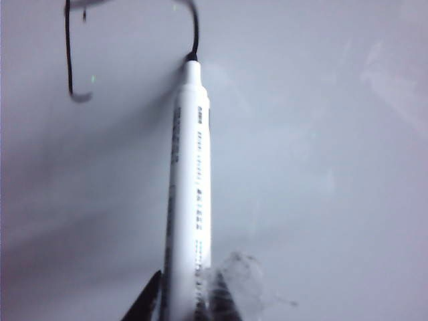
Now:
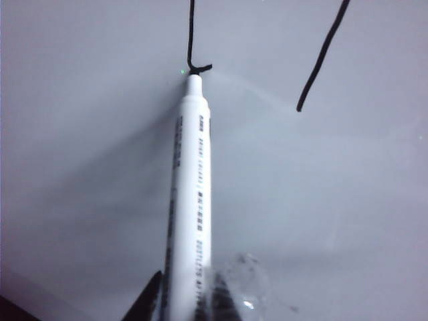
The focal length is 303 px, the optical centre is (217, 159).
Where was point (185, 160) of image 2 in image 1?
moved
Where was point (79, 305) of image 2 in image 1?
out of view
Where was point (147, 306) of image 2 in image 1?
on the gripper
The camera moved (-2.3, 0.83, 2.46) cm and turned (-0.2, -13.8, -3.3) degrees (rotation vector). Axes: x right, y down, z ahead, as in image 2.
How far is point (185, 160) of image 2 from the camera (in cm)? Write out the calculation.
In image 1: it moved, so can't triangulate
Depth by eye: about 10.9 cm
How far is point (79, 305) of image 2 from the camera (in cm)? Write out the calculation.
In image 1: out of view, so can't triangulate
Depth by eye: about 35.5 cm
